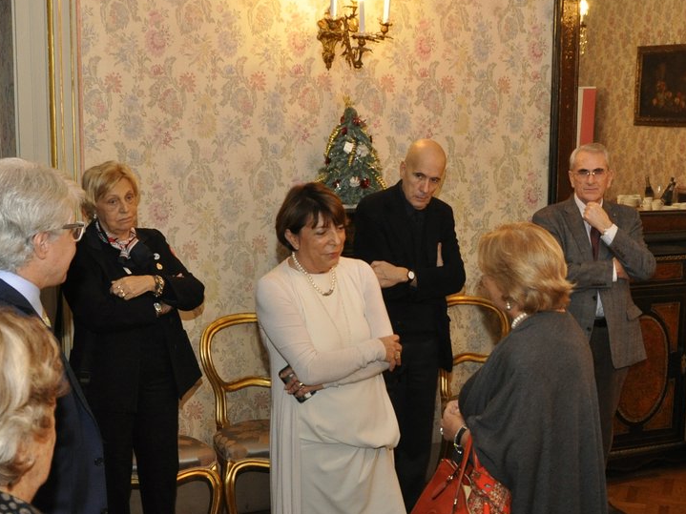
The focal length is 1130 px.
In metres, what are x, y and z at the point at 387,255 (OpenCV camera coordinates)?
(0.20, -0.01, 5.06)

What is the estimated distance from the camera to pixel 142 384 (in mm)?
4673

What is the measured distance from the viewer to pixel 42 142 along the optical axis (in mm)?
5151

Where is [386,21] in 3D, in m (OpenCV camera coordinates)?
(0.22, -1.16, 5.75)

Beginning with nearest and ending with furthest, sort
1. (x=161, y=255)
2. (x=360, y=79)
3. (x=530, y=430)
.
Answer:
(x=530, y=430) → (x=161, y=255) → (x=360, y=79)

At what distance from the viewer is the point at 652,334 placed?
6.23 metres

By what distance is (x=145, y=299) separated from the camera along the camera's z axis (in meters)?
4.51

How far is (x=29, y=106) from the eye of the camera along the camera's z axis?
5.14 metres

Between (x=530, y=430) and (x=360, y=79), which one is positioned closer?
(x=530, y=430)

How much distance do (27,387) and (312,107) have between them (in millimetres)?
4000

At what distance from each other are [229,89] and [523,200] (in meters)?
1.84

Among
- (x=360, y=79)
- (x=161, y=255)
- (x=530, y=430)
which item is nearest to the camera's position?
(x=530, y=430)

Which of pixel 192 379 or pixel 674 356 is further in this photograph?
pixel 674 356

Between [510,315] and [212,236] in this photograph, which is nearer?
[510,315]

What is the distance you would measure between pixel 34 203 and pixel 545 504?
5.04 ft

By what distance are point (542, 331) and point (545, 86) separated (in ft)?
11.6

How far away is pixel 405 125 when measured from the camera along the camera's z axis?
5947 mm

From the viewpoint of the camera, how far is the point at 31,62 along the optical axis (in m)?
5.11

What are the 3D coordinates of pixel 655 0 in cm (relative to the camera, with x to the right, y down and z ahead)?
(183, -149, 669)

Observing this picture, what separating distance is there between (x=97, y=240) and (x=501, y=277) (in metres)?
2.02

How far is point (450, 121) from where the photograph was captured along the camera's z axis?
20.0 feet

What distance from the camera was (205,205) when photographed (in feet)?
17.9

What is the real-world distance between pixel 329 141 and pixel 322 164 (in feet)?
0.42
